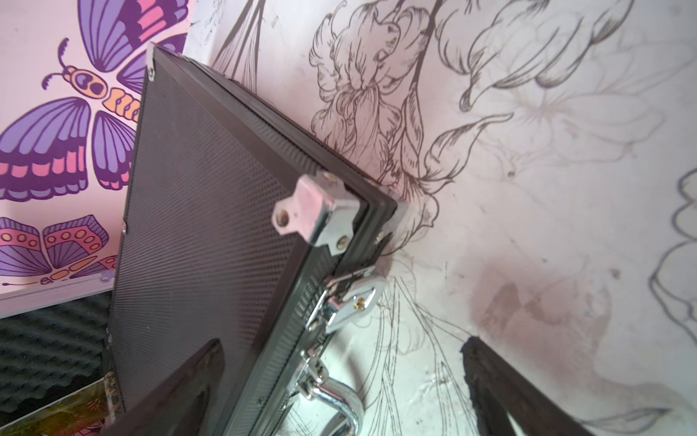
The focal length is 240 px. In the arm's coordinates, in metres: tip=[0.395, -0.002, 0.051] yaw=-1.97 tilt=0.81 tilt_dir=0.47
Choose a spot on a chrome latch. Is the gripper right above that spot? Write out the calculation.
Chrome latch: pixel (351, 301)
Spot straight below the gripper: (394, 319)
Offset right in the picture ≈ -0.006 m
Offset up in the picture ≈ 0.014 m
Picture right, in the arm's axes = (cos(yaw), sin(yaw)) = (cos(-1.97), sin(-1.97)) = (-0.389, -0.921)
Picture up, in the arm's axes = (-sin(yaw), cos(yaw)) = (0.921, -0.389)
Move = offset right · picture right + offset up · picture up = -0.006 · (-0.389, -0.921) + 0.014 · (0.921, -0.389) = (0.015, 0.000) m
New position = tip + move = (0.395, -0.002) + (0.015, 0.000) = (0.410, -0.002) m
Distance to move = √(0.015² + 0.000²) = 0.015 m
Lined up (within 0.02 m)? 0.015 < 0.02, so yes
